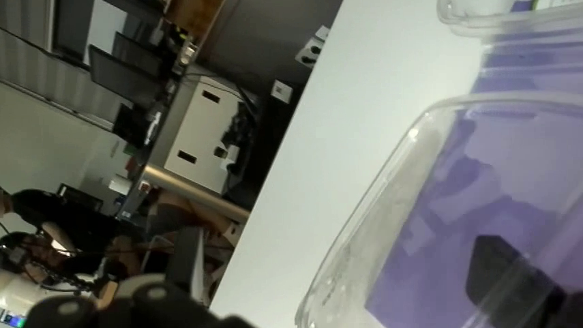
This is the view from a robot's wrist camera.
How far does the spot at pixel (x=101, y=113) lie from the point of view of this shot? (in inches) Approx. 160 in
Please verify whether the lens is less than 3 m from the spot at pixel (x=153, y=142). Yes
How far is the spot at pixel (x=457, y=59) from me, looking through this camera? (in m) Approx. 0.37 m
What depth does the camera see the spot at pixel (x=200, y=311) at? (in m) Approx. 0.10 m
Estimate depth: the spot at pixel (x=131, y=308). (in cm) Approx. 11 cm
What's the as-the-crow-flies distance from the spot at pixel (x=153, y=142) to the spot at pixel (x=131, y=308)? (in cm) Approx. 188 cm
